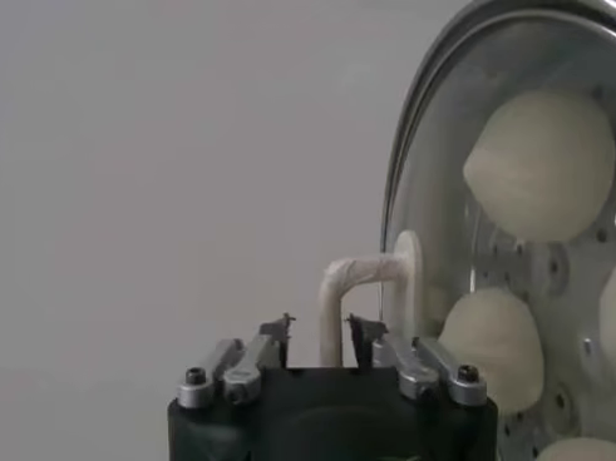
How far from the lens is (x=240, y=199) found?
0.561m

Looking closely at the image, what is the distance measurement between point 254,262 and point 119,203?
0.195m

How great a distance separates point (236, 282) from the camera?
1.791ft

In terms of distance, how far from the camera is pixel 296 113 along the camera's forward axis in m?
0.594

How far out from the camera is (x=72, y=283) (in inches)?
20.82

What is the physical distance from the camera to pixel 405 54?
628 millimetres

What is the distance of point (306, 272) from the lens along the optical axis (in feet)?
1.815

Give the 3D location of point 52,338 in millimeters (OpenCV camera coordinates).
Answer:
(-330, 140, 519)

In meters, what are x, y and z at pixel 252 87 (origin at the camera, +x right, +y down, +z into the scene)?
(-0.080, -0.206, 0.596)

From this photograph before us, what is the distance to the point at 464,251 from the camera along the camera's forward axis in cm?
32.2

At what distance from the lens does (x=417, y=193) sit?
0.309 metres

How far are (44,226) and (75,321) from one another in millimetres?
132

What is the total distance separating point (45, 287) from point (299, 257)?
0.331 meters

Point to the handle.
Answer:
(334, 288)

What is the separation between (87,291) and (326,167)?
36.0cm
